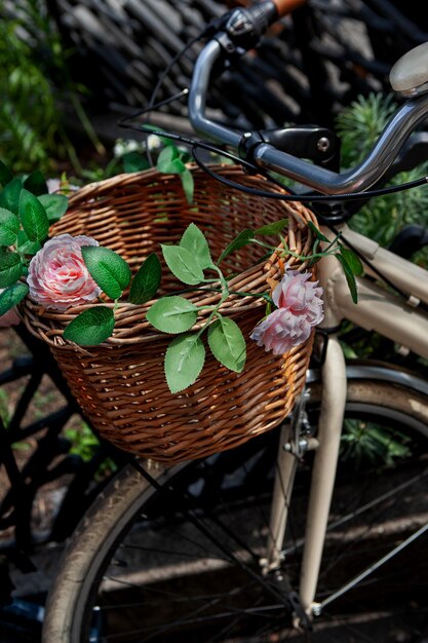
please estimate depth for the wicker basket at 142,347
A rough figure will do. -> 127 cm
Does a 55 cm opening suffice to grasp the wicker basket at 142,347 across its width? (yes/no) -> yes
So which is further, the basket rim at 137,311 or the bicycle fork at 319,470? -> the bicycle fork
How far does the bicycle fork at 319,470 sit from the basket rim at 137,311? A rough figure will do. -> 40 cm
